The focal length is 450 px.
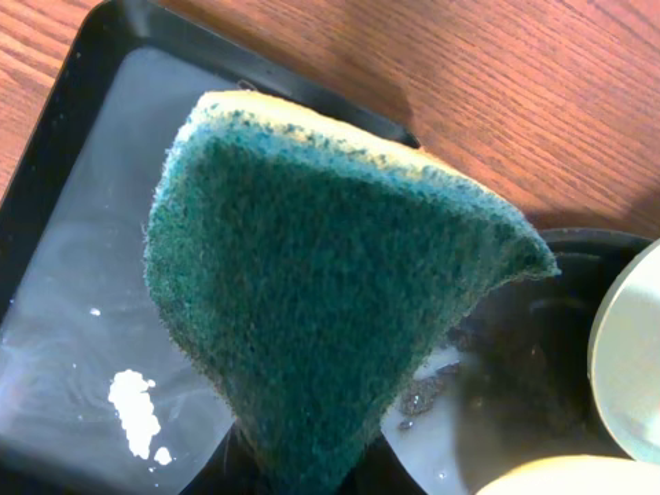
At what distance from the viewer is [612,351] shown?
0.291 metres

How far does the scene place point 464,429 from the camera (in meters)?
0.291

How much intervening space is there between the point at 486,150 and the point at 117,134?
0.224 meters

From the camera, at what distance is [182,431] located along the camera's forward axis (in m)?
0.259

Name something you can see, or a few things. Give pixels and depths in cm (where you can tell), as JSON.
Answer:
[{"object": "green sponge", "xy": [315, 288]}, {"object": "rectangular black tray", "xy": [54, 343], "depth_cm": 24.3}]

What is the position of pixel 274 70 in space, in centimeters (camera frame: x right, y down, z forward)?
(-2.9, -9.2, 23.0)

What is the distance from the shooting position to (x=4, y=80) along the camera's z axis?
23.6 cm

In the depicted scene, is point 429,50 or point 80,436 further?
point 429,50

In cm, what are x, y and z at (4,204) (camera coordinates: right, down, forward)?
(-15.3, -2.0, 20.0)

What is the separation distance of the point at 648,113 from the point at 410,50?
17.1 centimetres

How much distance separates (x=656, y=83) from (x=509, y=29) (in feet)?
0.365

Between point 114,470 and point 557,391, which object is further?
point 557,391

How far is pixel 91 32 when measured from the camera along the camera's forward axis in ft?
0.683

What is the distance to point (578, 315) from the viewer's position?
30.2cm

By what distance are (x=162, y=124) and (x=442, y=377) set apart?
0.229m

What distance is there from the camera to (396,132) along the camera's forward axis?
0.237 meters

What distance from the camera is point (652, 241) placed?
296 mm

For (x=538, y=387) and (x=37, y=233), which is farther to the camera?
(x=538, y=387)
